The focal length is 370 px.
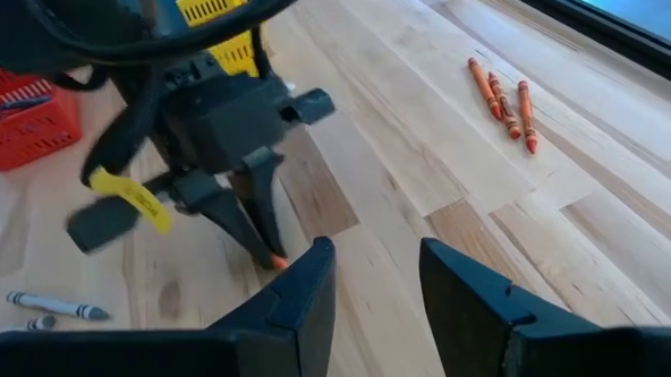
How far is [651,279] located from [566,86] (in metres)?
0.199

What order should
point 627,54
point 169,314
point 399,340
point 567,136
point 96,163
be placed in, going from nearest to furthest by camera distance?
1. point 96,163
2. point 399,340
3. point 169,314
4. point 567,136
5. point 627,54

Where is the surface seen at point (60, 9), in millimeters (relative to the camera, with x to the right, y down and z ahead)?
(-104, -68, 142)

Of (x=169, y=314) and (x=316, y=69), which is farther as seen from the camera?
(x=316, y=69)

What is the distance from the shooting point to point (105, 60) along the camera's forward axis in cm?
15.7

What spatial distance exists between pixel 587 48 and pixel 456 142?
0.651 ft

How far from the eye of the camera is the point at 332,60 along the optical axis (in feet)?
1.431

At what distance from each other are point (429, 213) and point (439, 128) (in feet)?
0.316

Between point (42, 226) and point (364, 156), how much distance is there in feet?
0.990

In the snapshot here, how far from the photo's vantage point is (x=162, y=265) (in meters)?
0.296

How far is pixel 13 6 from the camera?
0.138 meters

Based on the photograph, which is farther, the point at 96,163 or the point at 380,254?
the point at 380,254

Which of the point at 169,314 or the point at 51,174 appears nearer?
the point at 169,314

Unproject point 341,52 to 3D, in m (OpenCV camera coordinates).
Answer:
(0.008, -0.164, 0.443)

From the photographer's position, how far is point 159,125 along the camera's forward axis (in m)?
0.215

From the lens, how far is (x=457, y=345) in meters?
0.078

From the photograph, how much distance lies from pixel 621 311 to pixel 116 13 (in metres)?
0.312

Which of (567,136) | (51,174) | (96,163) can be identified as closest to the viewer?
(96,163)

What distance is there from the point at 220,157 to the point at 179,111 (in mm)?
33

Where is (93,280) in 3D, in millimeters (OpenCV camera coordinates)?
(-193, 73, 298)

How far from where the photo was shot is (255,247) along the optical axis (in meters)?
0.264

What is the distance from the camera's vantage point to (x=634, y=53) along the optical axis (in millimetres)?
353

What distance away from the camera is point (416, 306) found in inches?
9.52
